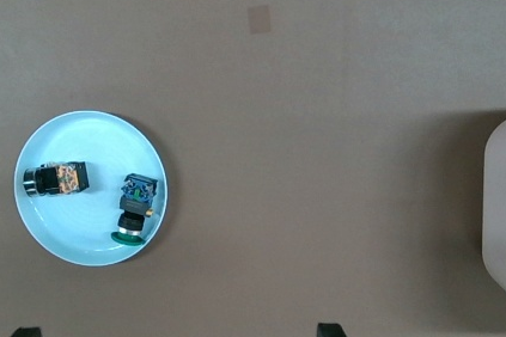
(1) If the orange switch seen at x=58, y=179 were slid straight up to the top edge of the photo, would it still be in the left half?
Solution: yes
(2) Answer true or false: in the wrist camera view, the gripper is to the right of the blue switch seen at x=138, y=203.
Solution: true
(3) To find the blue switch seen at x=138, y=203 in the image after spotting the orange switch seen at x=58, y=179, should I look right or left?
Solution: right
